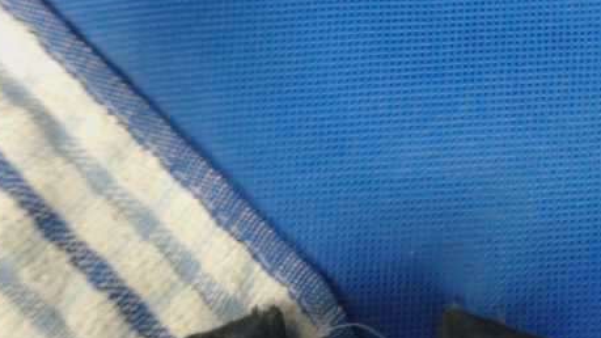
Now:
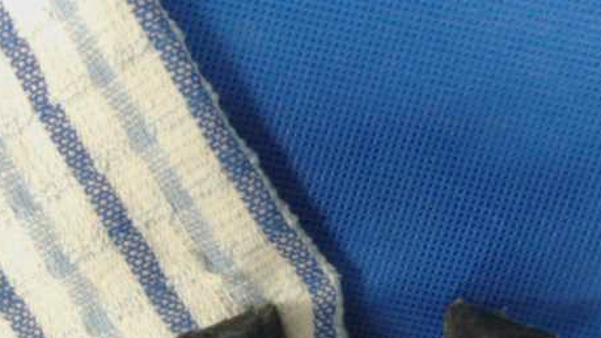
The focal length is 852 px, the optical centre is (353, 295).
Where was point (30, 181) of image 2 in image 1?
out of view
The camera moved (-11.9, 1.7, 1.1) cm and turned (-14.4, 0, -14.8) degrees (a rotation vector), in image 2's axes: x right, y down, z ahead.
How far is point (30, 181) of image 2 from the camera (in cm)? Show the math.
Match in image 1: out of view, so can't triangulate
Depth by eye ≈ 16.0 cm
